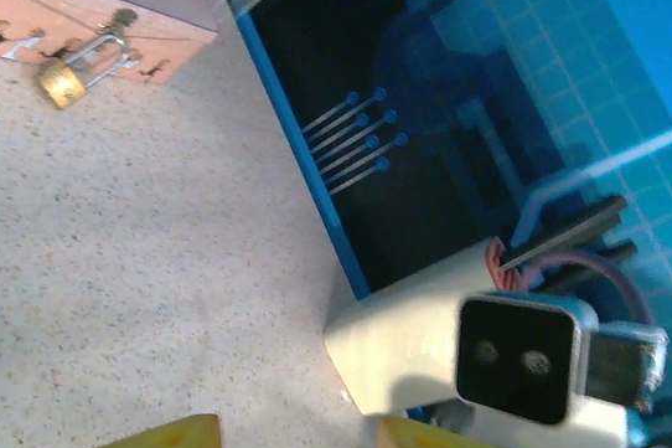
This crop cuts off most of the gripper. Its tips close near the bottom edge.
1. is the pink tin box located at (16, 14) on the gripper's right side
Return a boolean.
false
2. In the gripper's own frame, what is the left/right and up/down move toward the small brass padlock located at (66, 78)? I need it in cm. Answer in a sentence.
It's 18.1 centimetres left and 3.3 centimetres up in the gripper's frame.
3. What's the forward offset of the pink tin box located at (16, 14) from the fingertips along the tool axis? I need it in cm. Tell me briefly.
29.3 centimetres forward.
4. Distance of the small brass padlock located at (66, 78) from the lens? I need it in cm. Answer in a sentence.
Its depth is about 36.9 centimetres.
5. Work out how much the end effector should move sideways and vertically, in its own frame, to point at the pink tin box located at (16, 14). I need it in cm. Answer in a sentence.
In the gripper's own frame, pointing the fingers straight at the pink tin box located at (16, 14) calls for a shift of 19.2 centimetres left and 7.7 centimetres up.
